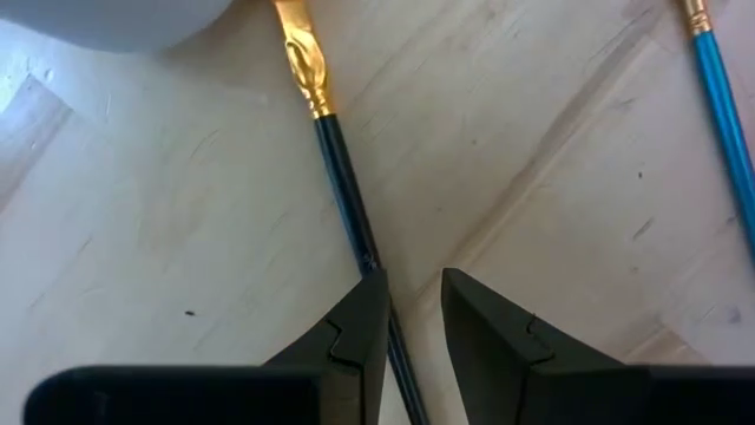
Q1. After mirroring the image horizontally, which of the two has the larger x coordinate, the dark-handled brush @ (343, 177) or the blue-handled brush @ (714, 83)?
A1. the dark-handled brush

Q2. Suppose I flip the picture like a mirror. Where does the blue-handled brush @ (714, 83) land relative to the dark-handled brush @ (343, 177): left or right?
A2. left

